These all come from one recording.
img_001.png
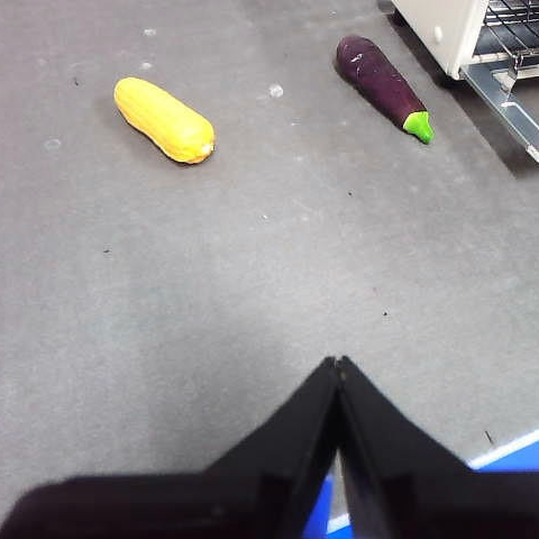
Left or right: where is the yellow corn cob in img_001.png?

Left.

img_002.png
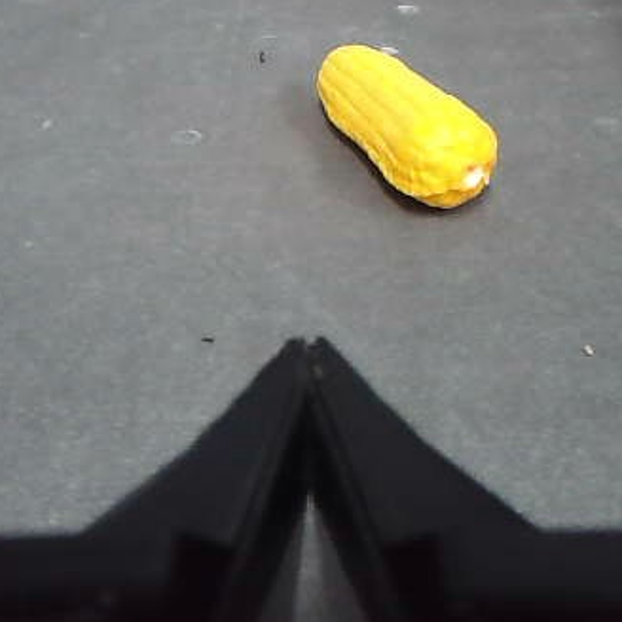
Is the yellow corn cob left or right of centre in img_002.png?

Right.

